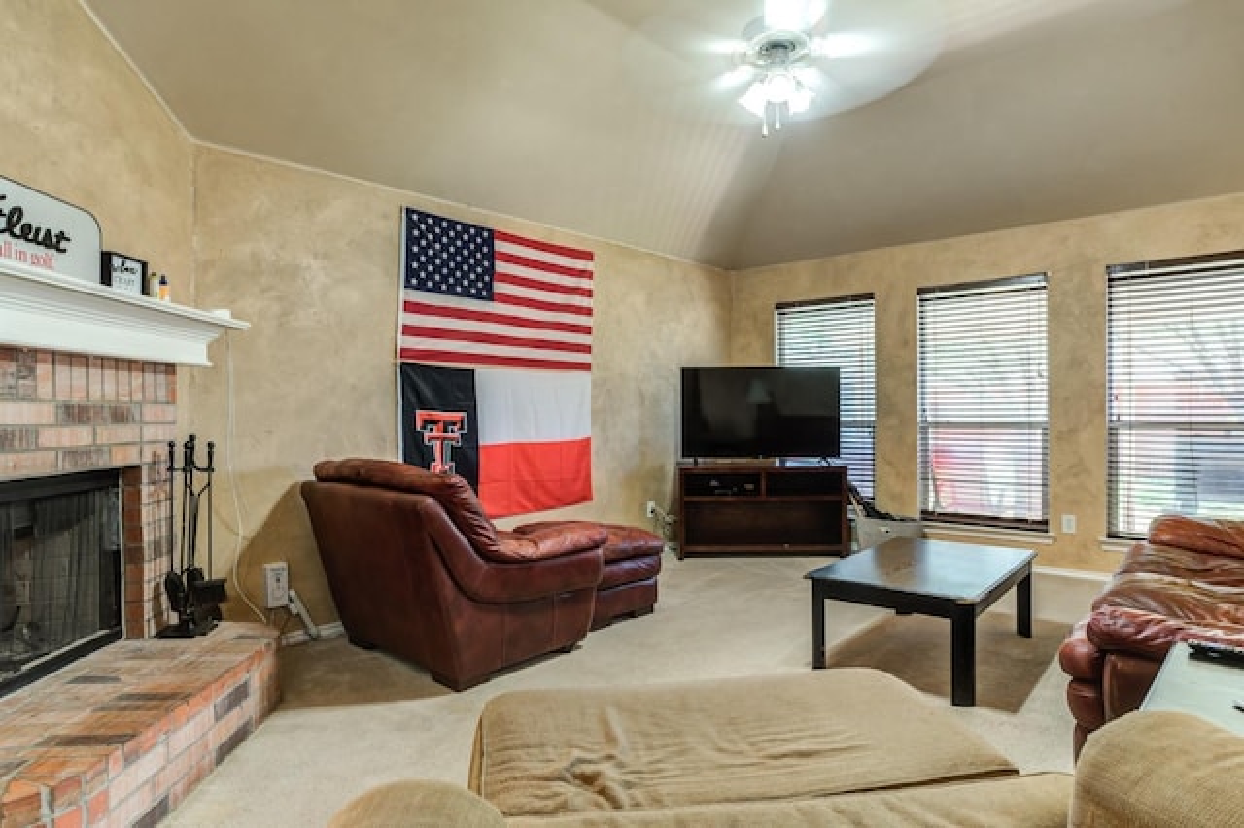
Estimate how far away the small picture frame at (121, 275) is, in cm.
251.7
